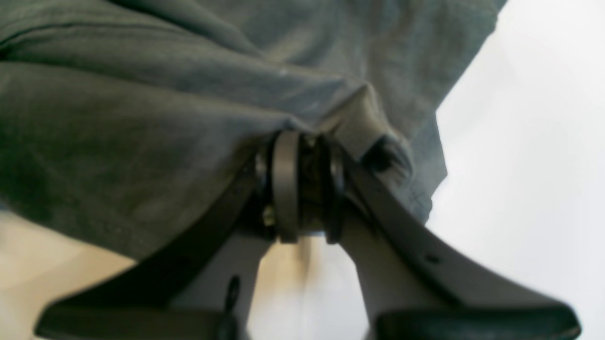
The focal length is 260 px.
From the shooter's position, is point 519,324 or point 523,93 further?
point 523,93

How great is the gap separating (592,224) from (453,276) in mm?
216

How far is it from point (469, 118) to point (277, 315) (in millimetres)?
152

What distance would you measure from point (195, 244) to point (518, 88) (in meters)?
0.189

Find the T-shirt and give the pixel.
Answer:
(118, 118)

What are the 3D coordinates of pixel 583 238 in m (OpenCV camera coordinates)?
(0.198, 0.048, 0.180)

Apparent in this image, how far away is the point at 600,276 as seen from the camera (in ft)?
0.629

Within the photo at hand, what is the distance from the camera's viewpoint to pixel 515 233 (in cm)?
16.5

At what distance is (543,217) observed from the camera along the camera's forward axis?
0.168 metres

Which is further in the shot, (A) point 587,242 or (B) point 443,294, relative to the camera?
(A) point 587,242

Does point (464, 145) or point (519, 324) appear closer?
point (519, 324)

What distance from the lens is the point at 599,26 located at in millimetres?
158

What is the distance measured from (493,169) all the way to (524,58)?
0.220ft

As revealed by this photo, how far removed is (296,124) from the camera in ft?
0.369

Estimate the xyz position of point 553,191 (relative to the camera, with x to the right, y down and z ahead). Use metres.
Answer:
(0.163, 0.013, 0.166)

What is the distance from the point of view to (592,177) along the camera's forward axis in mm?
172

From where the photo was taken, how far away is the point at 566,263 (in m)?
0.180

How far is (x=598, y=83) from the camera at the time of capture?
16.1cm
